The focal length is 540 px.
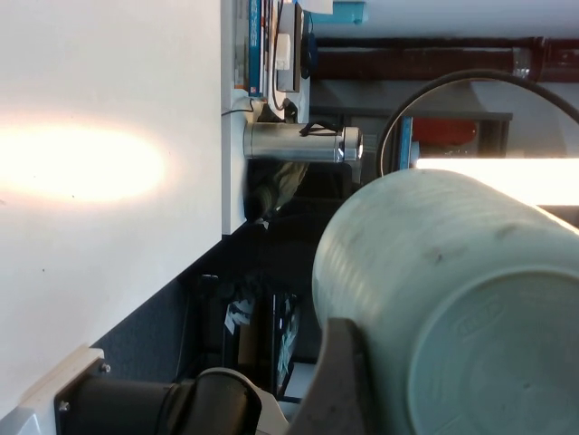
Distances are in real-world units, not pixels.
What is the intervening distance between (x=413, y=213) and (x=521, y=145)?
3719mm

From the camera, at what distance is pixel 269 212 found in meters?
1.338

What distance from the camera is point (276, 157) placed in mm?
1259

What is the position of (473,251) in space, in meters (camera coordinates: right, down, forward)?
(0.033, 0.005, 0.098)

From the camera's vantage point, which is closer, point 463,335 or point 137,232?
point 463,335

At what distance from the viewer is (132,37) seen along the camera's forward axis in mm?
634

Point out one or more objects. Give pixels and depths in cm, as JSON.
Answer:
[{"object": "cup", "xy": [452, 300], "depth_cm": 9.2}]

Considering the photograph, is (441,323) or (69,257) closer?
(441,323)

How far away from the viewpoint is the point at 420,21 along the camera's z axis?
302.3cm

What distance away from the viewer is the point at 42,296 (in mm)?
469

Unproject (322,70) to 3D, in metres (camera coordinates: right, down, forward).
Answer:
(0.239, -1.018, 3.606)

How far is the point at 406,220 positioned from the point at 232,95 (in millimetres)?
1028

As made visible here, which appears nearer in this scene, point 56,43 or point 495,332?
point 495,332

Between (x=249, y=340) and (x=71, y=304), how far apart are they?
2228 mm

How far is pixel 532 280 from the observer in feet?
0.303

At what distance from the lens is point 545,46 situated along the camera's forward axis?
3401 millimetres

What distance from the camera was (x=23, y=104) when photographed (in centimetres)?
43.6

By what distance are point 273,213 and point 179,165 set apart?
0.592m
